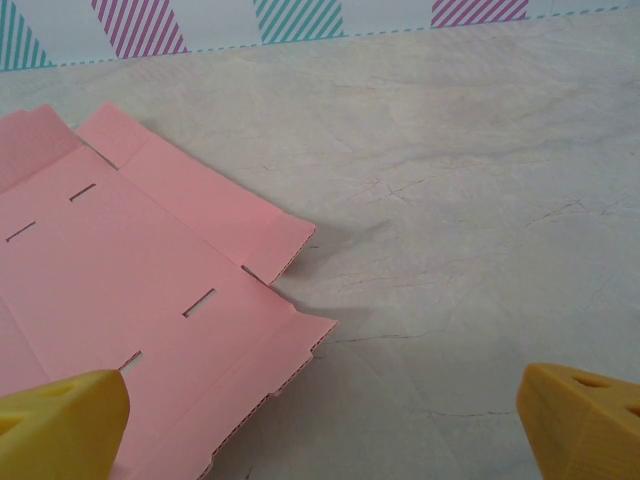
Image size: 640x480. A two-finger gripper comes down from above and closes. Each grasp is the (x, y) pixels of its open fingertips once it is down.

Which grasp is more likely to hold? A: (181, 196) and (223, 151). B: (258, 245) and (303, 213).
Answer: A

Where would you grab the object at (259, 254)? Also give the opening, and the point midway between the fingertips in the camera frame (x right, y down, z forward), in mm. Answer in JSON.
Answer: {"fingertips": [[191, 187], [222, 165]], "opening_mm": 27, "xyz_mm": [-73, -44, 265]}

